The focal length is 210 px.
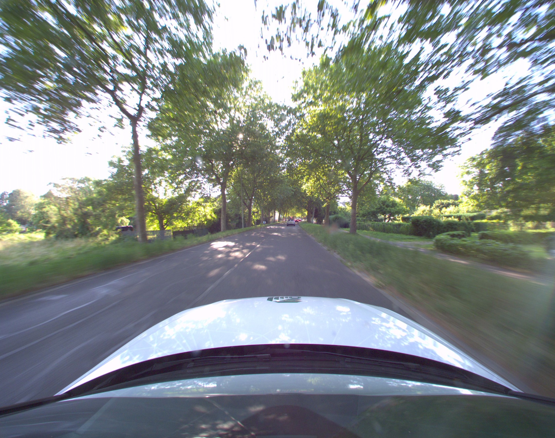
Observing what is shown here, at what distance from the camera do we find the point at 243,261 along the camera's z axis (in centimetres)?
755

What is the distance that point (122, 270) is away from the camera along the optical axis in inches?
253

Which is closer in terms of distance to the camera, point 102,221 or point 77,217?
point 102,221

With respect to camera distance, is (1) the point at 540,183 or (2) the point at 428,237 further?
(2) the point at 428,237

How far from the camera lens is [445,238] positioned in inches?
596

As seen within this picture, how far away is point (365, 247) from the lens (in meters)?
7.47

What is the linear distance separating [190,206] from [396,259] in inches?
1151

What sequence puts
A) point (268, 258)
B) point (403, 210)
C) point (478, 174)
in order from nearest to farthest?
point (268, 258)
point (478, 174)
point (403, 210)

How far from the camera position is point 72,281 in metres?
5.26

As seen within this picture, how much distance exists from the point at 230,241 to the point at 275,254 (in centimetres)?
649

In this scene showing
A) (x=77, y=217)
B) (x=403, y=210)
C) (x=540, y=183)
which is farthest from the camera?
(x=403, y=210)

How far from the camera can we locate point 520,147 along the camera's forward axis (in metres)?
9.09

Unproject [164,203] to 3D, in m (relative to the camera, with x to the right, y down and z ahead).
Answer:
(-14.28, -1.72, 25.37)

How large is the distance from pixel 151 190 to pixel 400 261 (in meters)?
36.7

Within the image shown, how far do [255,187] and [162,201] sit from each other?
14473 mm

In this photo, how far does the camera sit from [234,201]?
37003 millimetres

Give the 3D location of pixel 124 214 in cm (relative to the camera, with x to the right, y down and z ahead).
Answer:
(-1728, -34, 2280)

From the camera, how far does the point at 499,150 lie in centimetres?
887

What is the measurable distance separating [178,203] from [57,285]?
23197 millimetres

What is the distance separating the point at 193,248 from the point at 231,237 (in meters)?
6.23

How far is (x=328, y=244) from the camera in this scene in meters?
10.9

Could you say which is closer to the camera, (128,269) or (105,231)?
(128,269)

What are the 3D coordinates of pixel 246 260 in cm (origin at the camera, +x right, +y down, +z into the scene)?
(-128, 156, 772)
